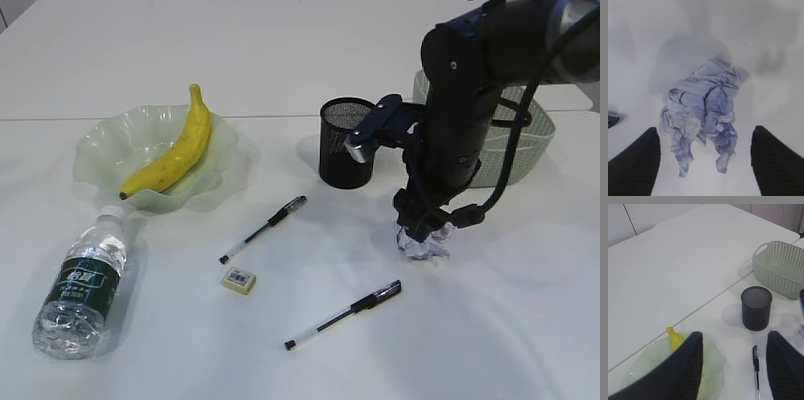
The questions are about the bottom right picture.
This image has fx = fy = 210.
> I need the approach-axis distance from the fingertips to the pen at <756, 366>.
316 mm
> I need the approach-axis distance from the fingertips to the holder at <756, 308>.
372 mm
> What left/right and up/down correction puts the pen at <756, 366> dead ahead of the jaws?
58 mm right, 287 mm down
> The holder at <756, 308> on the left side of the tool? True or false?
False
